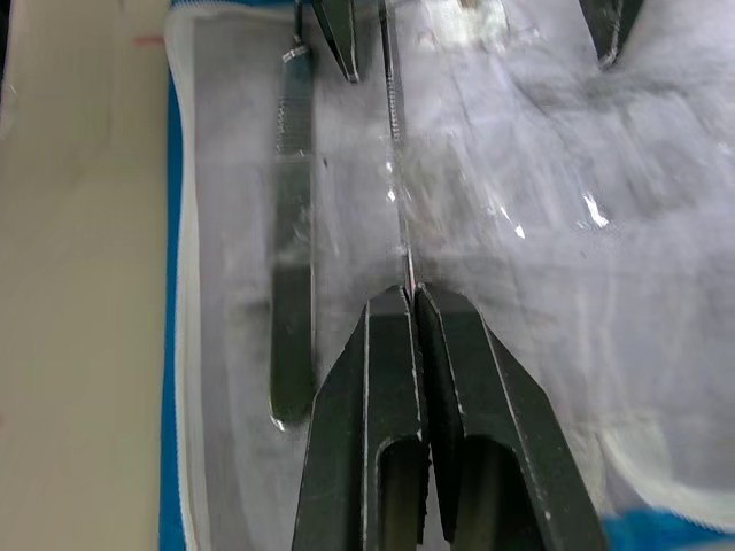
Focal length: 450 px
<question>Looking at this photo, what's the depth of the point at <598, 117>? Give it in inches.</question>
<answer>4.9</answer>
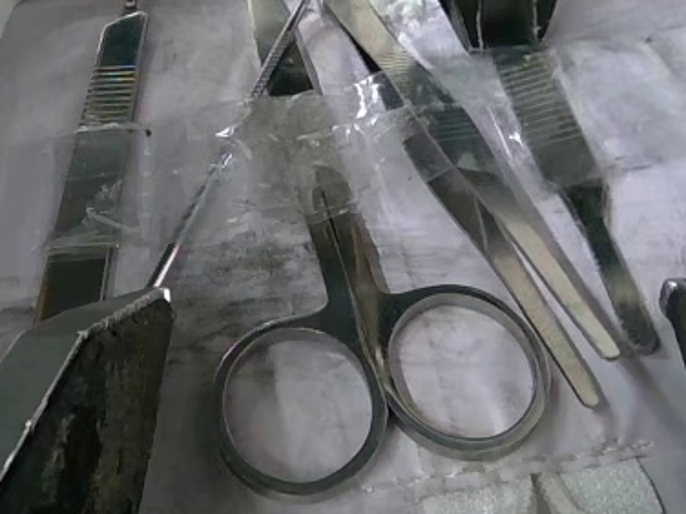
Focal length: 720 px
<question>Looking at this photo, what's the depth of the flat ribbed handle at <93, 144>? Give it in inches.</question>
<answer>5.1</answer>
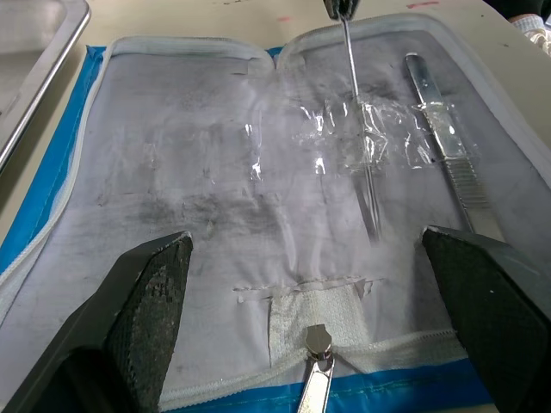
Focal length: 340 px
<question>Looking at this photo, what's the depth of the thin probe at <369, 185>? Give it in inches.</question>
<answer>4.4</answer>
